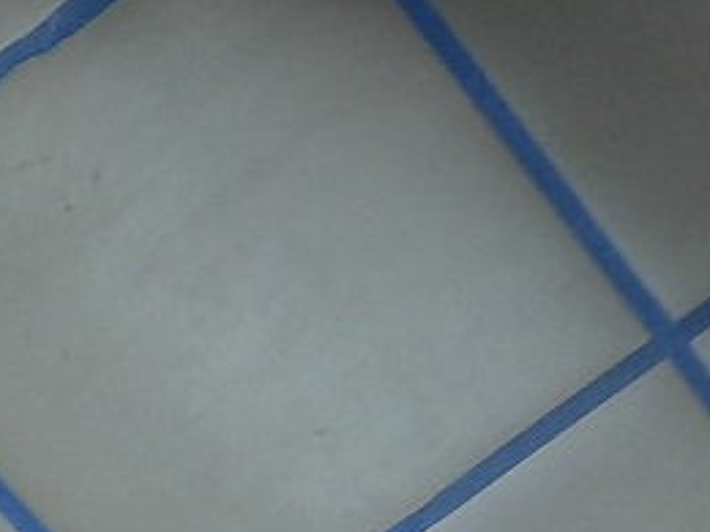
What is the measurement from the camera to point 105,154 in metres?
0.45

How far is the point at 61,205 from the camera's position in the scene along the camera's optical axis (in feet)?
1.49

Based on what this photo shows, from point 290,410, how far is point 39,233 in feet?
0.38

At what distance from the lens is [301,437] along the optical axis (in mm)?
489

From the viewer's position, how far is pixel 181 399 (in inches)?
18.90

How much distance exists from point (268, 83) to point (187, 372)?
11.3 centimetres

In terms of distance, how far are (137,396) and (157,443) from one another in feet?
0.07

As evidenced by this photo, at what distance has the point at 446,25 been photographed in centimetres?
45.1

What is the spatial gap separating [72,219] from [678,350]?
0.758 ft

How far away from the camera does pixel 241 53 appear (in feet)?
1.46

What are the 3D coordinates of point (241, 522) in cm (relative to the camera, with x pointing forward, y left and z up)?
(49.8, 4.4, -9.9)

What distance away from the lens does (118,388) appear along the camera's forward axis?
477mm

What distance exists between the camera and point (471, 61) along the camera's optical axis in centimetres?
45.5

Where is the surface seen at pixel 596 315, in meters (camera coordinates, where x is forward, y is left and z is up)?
(0.485, -0.090, -0.018)

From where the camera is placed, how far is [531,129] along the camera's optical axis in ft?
1.52

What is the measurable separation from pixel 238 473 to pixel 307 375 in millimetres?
48

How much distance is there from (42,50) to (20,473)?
0.16 m

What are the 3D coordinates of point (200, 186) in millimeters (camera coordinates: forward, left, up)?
(457, 56, 29)
